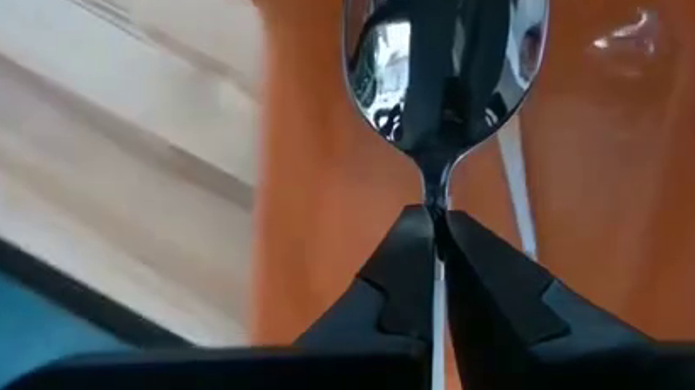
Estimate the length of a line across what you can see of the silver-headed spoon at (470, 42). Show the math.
Real size ≈ 3.7 cm
Edges: (344, 42), (544, 42)
Size in pixels = 544 − 344 = 200 px
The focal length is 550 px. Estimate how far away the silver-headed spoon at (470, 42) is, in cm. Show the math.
Distance = focal length × real size / size in pixels = 550 × 3.7 / 200 = 10.2 cm
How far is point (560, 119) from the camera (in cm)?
19.1
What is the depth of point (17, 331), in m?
0.292
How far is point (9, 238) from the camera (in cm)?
27.1
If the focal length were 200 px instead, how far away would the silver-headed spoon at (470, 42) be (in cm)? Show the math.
Distance = focal length × real size / size in pixels = 200 × 3.7 / 200 = 3.7 cm
